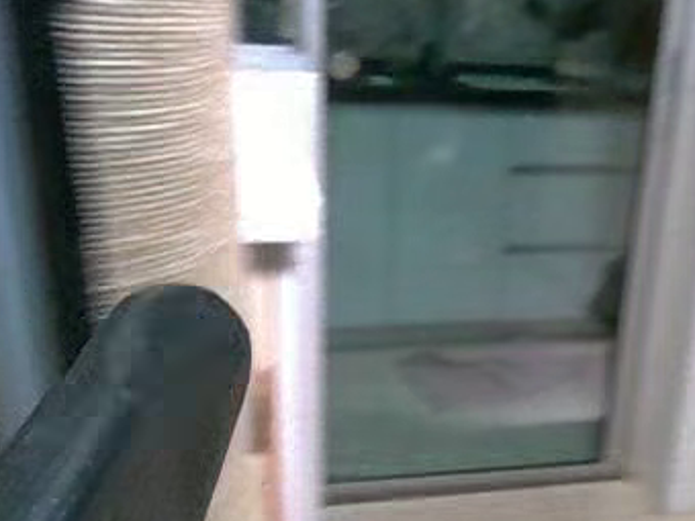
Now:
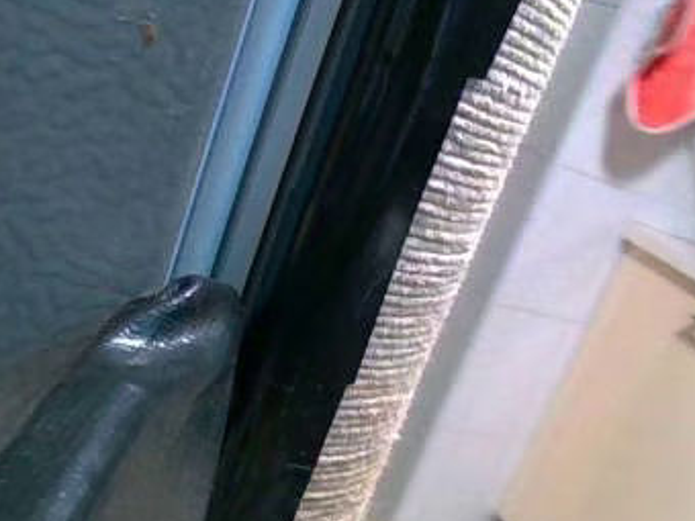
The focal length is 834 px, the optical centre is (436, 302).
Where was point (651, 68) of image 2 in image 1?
out of view
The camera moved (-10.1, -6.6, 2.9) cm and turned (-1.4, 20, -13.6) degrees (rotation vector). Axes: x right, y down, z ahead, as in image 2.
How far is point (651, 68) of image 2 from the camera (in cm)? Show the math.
In image 1: out of view, so can't triangulate
Depth by eye ≈ 114.4 cm
